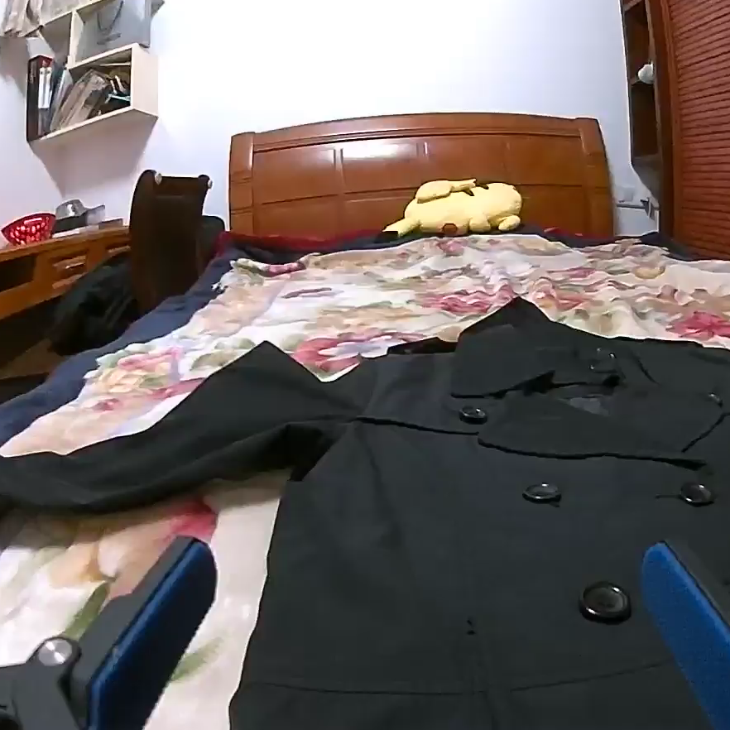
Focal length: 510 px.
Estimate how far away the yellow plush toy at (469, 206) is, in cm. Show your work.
Physical span ≈ 39.3 cm
Edge pixels: (406, 208), (521, 205)
Apparent span = √((521 − 406)² + (208 − 205)²) = 115 px
Distance from the camera = focal length × physical span / apparent span = 510 × 39.3 / 115 = 174.3 cm
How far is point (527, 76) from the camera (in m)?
1.76
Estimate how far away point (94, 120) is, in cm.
146.1
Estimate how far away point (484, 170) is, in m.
1.78
